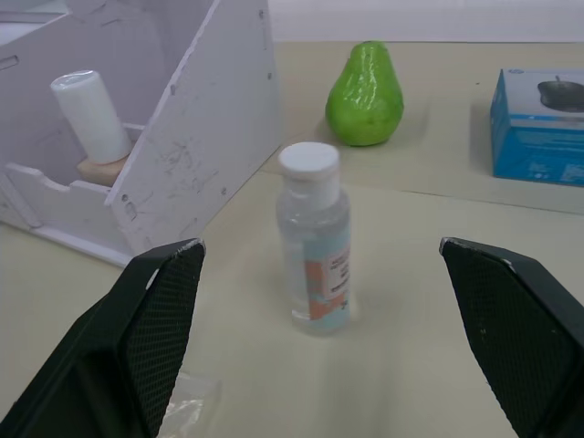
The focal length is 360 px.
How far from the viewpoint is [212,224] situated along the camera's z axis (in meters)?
0.27

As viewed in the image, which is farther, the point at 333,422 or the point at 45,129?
the point at 45,129

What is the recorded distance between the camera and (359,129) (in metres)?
0.31

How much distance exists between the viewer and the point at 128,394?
0.06m

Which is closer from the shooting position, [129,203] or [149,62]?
[129,203]

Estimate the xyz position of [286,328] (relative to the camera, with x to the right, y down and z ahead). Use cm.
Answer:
(-0.3, 6.1, 19.4)

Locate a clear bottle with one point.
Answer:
(315,239)

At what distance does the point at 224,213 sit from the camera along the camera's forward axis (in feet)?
0.91

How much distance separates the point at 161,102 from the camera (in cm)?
20.9

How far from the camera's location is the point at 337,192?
14.8 centimetres

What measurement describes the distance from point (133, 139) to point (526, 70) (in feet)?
1.08

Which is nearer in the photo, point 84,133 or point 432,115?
point 84,133

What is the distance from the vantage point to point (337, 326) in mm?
190

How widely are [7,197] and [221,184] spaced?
0.15 m

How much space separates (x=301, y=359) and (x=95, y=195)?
14.4cm

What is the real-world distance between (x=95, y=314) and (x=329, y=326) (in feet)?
0.47

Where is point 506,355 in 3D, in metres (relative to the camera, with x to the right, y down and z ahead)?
(0.044, 0.029, 0.073)

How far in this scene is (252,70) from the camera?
278 mm
